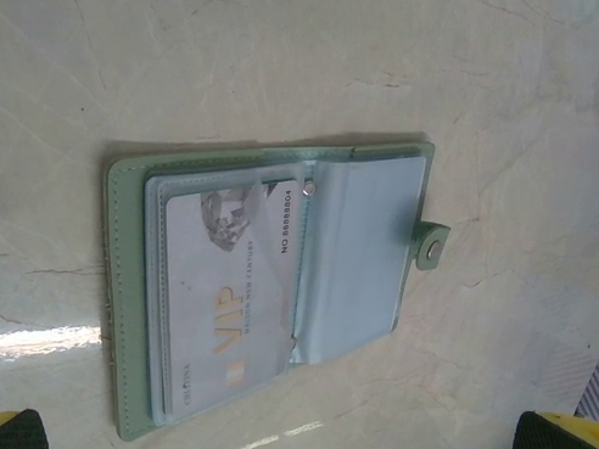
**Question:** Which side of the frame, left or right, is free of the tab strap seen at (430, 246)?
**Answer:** Left

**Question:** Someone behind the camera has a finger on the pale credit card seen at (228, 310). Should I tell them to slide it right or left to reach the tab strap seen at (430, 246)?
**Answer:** Right

